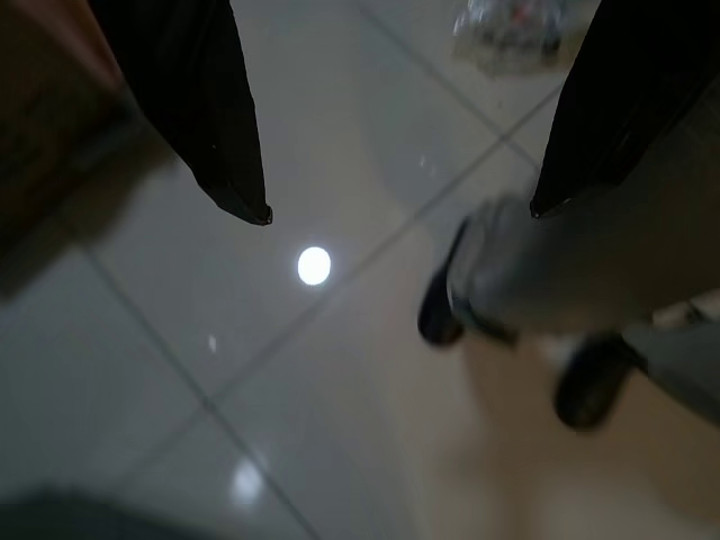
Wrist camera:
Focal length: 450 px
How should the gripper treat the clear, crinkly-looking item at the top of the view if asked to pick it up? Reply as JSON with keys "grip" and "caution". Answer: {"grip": "gentle pinch, close slowly", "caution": "shiny clear surface may confuse depth sensing, so confirm contact before lifting"}
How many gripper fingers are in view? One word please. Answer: Two
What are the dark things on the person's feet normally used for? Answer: They're footwear, worn to protect the feet while walking.
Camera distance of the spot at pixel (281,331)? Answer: Approx. 60.9 centimeters.
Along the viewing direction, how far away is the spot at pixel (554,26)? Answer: Approx. 63.4 centimeters.
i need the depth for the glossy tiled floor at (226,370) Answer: Approx. 60.2 centimeters.
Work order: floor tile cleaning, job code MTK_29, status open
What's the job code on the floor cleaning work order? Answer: The job code is MTK_29.
